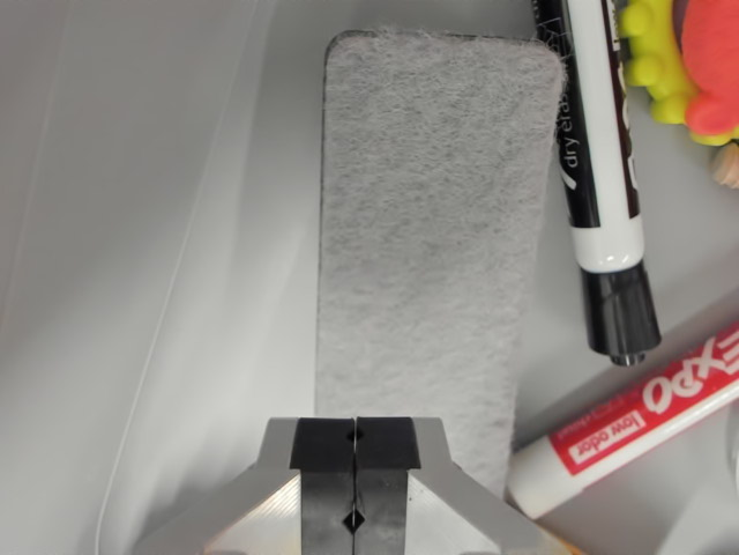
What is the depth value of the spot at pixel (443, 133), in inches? ~5.1 inches
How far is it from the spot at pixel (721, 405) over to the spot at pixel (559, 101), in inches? ~3.8 inches
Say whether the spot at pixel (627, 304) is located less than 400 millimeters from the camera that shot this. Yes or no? yes
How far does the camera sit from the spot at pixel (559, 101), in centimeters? ~12.8 centimeters
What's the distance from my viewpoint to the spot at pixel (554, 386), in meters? ~0.178 meters
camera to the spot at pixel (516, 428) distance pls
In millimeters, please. ~182 millimeters
